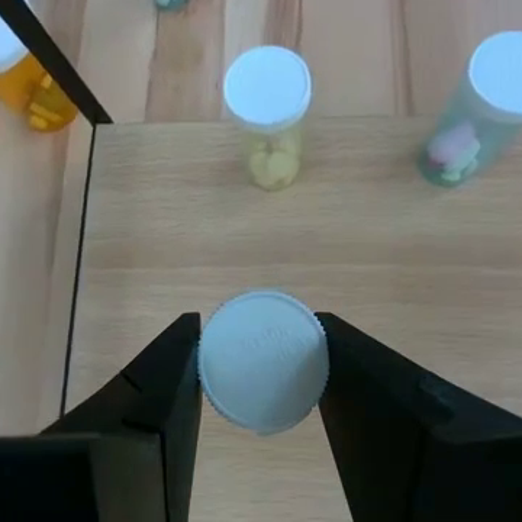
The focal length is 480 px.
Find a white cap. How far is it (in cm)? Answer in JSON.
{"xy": [263, 360], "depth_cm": 9.0}
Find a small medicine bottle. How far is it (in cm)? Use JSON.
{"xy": [266, 84], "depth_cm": 13.9}
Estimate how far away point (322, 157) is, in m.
0.197
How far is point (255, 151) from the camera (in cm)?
15.9
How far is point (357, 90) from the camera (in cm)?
25.1
